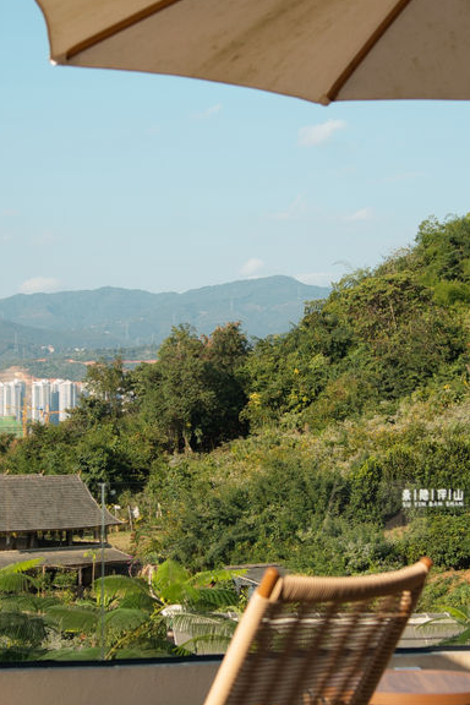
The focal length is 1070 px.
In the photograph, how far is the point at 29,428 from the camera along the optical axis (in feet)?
141

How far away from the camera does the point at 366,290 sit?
33464 millimetres

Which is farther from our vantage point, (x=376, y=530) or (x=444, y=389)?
(x=444, y=389)

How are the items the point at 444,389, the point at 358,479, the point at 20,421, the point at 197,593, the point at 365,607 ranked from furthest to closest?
the point at 20,421
the point at 444,389
the point at 358,479
the point at 197,593
the point at 365,607

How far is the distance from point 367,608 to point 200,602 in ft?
16.7

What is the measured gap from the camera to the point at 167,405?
104 ft

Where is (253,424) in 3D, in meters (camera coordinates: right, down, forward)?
(0.52, 1.96, 29.19)

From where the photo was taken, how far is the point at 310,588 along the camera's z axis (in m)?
1.88

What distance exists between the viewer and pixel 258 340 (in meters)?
34.7

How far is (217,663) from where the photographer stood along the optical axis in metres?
4.14

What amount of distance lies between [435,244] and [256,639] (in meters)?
33.2

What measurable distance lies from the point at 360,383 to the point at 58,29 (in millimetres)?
26770

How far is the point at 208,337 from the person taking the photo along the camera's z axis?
38.5 metres

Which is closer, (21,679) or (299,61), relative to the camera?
(299,61)

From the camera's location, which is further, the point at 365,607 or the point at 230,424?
the point at 230,424

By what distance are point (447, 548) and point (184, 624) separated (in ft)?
15.7

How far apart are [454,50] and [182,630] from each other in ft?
10.6

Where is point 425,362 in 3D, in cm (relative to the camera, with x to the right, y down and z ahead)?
(509, 28, 2882)

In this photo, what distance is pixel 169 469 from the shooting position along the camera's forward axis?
24.3 meters

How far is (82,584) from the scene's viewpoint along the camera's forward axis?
24.1ft

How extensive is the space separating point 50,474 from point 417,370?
12.1 m

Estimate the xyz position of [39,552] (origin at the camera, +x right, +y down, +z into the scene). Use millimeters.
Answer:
(-4042, 4145, 22020)

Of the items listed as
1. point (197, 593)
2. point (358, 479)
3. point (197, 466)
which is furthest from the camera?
point (197, 466)
